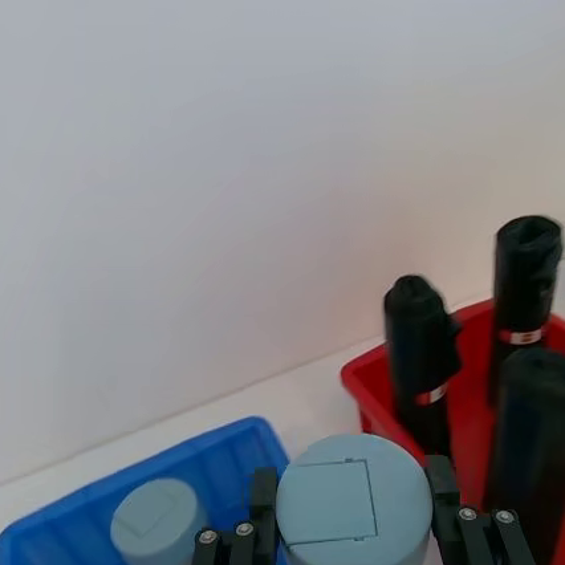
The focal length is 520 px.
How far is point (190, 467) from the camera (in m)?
0.346
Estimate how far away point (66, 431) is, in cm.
43.3
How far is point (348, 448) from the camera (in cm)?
17.9
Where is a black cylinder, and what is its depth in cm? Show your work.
Location: (528, 252)
Opposite edges: (493, 309), (549, 312)
Size in the image = √((549 - 493)² + (312 - 309)²) = 56 px
Real size ≈ 3.6 cm
Depth = focal length × real size / size in the image = 520 × 3.6 / 56 = 33.4 cm
